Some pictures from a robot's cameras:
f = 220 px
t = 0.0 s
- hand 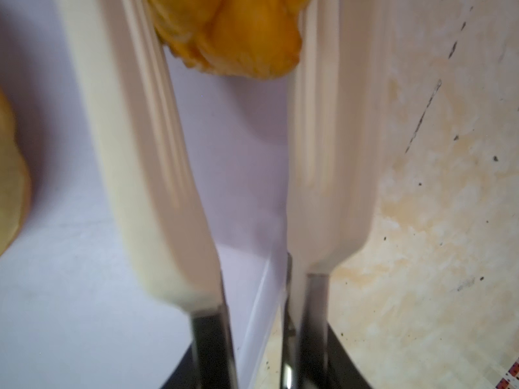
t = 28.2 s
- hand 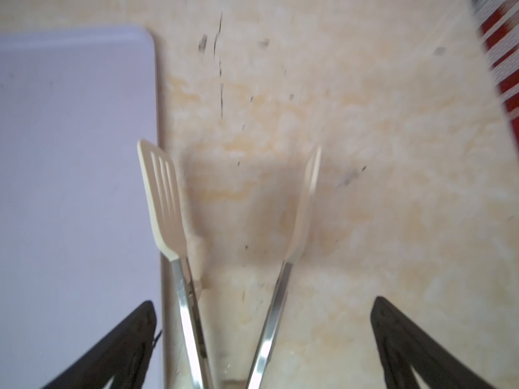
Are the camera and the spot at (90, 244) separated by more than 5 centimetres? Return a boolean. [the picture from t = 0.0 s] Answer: True
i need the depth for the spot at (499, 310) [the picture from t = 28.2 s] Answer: The camera is 20.1 centimetres from the spot at (499, 310).
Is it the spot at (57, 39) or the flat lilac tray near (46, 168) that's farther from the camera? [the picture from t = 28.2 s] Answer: The spot at (57, 39) is further away.
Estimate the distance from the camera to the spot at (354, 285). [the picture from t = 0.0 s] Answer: 15.9 centimetres, roughly.
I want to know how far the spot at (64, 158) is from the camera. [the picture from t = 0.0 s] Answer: It's 8.3 centimetres away.
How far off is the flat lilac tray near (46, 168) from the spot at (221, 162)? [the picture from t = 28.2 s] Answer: Around 16.9 centimetres, point to point.
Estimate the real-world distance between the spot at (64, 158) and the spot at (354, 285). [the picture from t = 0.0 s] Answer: 17.8 centimetres or so.
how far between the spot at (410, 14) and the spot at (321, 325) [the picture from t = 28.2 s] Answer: Straight line: 39.3 centimetres.
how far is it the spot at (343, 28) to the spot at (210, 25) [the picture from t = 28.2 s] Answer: 17.4 centimetres or so.
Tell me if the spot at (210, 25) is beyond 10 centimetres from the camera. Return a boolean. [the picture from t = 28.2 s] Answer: True
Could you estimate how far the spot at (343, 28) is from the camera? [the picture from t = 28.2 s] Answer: That's 28.5 centimetres.
